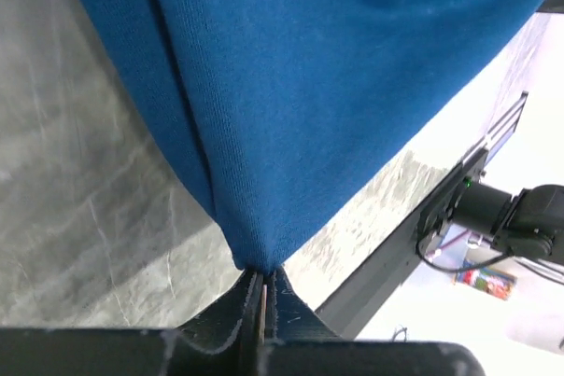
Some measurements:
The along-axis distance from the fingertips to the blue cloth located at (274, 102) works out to 4 centimetres.
